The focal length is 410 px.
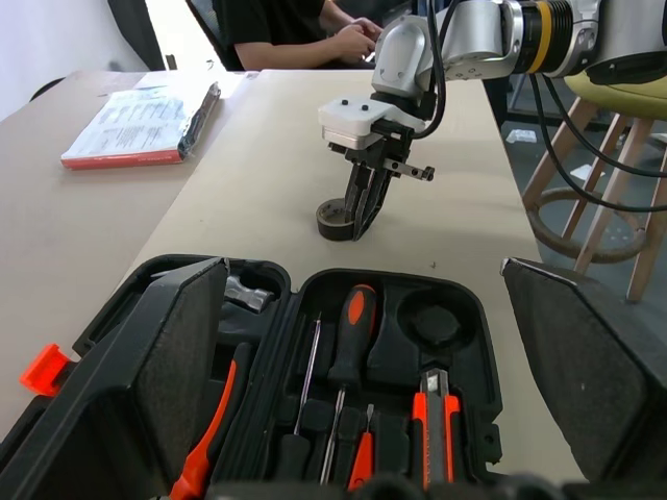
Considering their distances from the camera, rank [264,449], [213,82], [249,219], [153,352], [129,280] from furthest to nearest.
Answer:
[213,82] → [249,219] → [129,280] → [264,449] → [153,352]

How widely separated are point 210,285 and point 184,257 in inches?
10.70

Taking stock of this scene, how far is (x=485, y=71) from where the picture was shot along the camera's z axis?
1.075ft

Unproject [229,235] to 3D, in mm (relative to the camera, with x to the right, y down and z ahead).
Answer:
(-99, -17, 399)

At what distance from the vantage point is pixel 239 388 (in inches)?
10.09

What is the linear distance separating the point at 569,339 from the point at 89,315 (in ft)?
1.146

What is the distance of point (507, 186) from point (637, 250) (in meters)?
0.955

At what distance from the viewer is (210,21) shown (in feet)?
3.656

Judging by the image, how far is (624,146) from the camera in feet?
2.992

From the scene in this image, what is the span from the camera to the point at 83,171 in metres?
0.509

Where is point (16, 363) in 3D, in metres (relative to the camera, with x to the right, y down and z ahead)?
(-0.229, 0.080, 0.297)

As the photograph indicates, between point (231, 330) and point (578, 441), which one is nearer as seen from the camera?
point (578, 441)

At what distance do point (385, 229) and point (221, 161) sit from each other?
0.235 m

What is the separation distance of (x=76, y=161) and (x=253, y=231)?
10.83 inches

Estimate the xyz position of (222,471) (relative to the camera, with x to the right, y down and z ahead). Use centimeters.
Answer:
(-5.9, 11.7, 22.0)

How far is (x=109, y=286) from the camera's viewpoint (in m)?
0.350

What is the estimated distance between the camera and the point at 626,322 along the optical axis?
0.220ft

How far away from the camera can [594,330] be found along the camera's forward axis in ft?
0.226

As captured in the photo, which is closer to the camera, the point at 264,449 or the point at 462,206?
the point at 264,449

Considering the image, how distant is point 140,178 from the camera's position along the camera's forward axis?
19.11 inches

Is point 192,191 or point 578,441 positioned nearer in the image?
point 578,441

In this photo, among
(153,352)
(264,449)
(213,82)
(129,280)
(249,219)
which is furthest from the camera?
(213,82)
